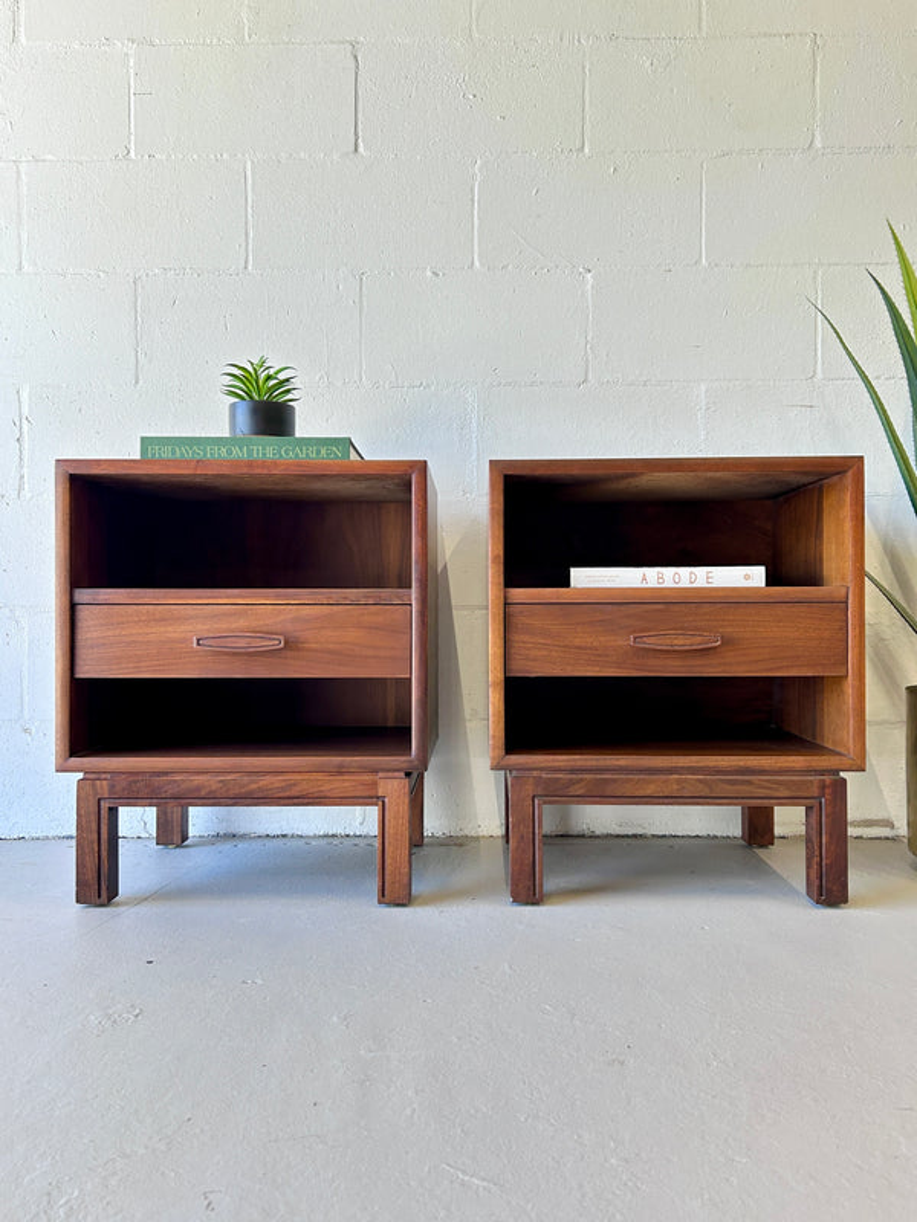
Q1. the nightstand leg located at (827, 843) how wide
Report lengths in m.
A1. Probably around 0.054 m.

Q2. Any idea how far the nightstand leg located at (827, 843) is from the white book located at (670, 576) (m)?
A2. roughly 0.418 m

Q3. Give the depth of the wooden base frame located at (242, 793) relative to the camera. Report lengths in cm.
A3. About 140.9 cm.

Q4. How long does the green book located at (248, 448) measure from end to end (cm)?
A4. Estimated 29.4 cm.

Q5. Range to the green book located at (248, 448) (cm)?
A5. That's 141.1 cm.

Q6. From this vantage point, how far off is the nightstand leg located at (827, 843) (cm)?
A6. 139.8 cm, roughly.

